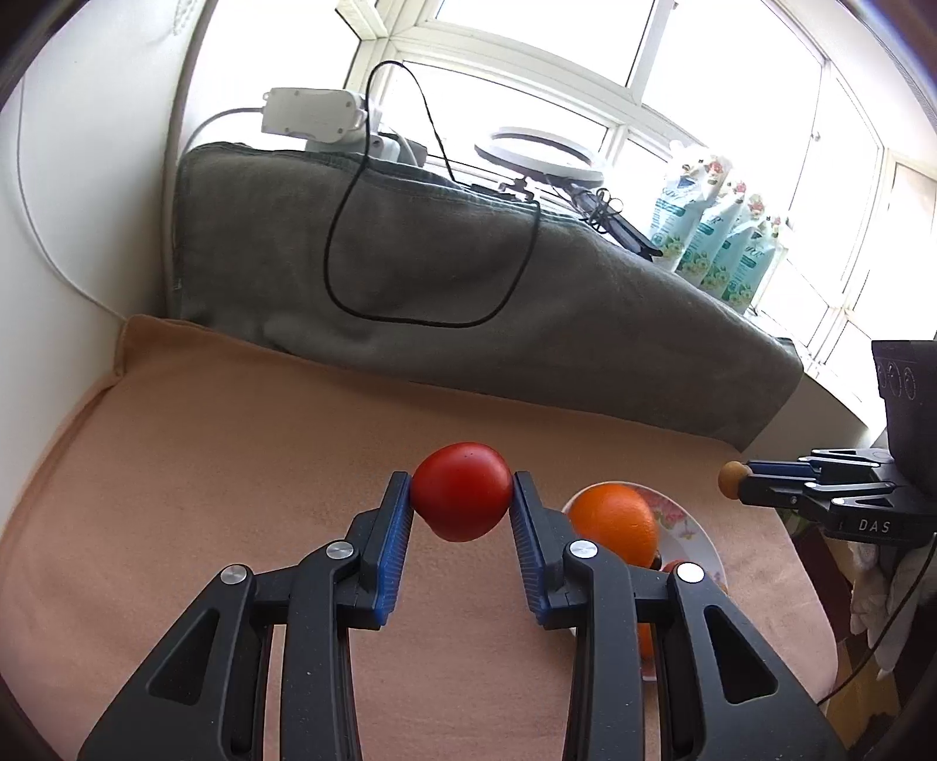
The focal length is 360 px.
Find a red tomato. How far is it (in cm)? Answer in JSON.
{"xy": [463, 487], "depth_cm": 10.2}
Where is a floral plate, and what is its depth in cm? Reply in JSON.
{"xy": [681, 537], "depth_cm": 26.4}
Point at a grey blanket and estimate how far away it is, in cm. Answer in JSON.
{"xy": [597, 331], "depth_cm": 31.2}
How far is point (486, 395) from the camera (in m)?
0.36
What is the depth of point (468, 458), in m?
0.11
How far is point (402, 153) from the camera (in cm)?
27.3
